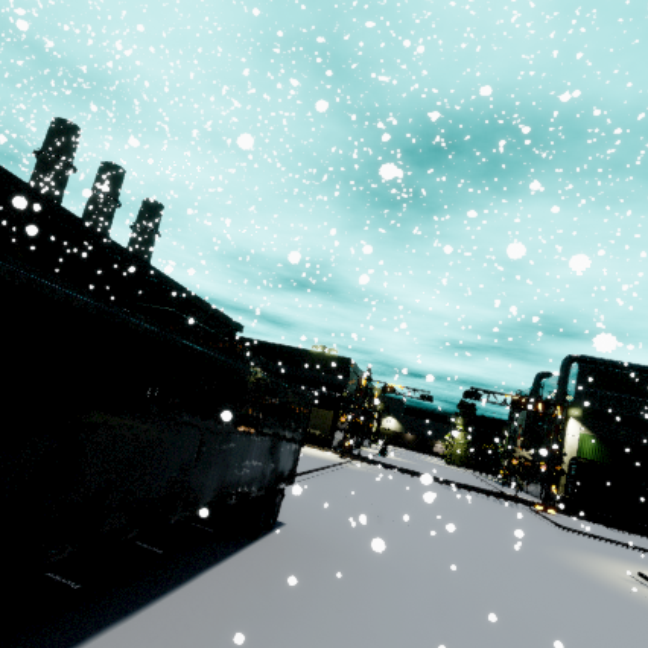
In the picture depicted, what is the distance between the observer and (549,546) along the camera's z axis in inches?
974

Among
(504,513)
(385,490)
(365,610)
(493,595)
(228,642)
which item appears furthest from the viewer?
(504,513)

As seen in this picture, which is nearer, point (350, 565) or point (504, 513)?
point (350, 565)

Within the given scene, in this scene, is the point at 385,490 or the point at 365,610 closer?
the point at 365,610

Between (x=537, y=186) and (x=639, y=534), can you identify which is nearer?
(x=537, y=186)

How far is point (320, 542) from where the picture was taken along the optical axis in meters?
13.6

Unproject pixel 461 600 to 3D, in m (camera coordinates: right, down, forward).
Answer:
(3.13, 6.53, 11.84)

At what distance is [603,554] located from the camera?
2706 cm

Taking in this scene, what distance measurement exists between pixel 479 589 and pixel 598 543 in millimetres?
22895

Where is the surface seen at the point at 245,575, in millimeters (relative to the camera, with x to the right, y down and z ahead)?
(-1608, 4994, 9395)

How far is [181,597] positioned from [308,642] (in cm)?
212

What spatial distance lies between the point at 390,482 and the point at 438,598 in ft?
83.9

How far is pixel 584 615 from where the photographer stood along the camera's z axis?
13587 millimetres

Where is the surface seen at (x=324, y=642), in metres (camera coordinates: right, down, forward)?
(-0.04, 4.96, 7.50)

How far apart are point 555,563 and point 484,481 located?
57010 mm

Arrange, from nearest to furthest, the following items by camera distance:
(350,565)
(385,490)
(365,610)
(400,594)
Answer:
(365,610) < (400,594) < (350,565) < (385,490)

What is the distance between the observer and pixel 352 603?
956 centimetres

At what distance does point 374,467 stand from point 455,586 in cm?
3434

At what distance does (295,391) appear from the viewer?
13.3 metres

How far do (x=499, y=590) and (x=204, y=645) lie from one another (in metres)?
10.1

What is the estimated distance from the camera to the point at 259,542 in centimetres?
1195

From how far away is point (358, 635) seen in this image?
8161 mm

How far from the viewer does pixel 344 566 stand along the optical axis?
1191 cm
